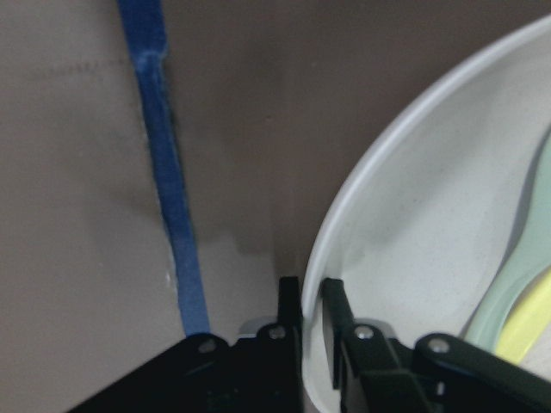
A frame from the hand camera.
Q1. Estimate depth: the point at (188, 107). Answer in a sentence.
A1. The camera is 4.6 inches from the point at (188, 107).

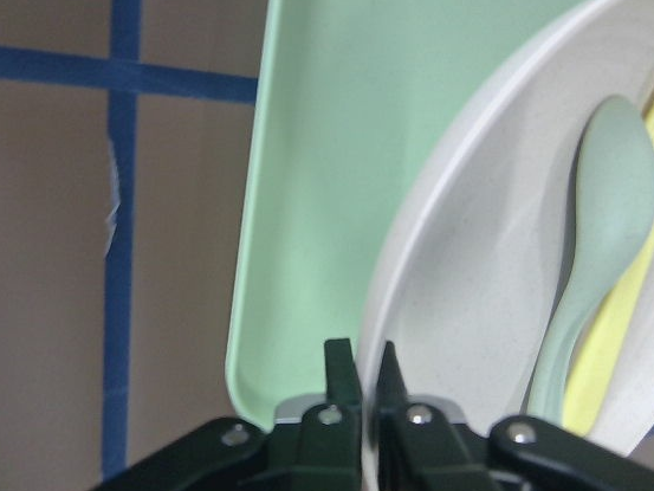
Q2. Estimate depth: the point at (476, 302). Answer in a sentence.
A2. The camera is 7.1 inches from the point at (476, 302).

